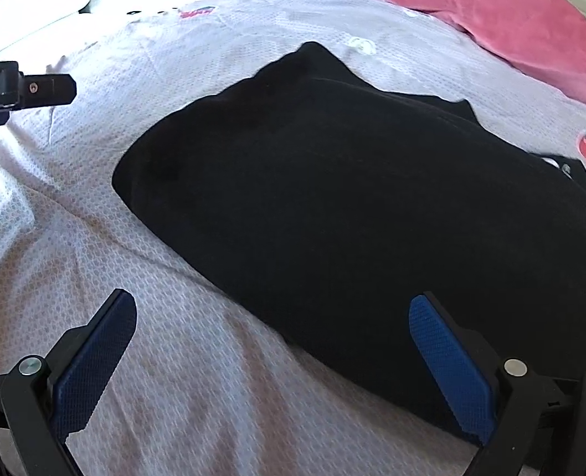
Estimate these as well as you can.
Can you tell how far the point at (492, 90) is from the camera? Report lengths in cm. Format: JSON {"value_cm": 31.4}
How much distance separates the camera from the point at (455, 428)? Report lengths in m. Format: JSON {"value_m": 0.119}
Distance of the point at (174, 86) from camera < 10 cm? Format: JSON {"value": false}
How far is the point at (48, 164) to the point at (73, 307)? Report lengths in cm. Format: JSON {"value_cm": 13.3}
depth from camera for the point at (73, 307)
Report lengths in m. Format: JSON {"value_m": 0.148}
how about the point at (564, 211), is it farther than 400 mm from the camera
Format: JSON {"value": false}
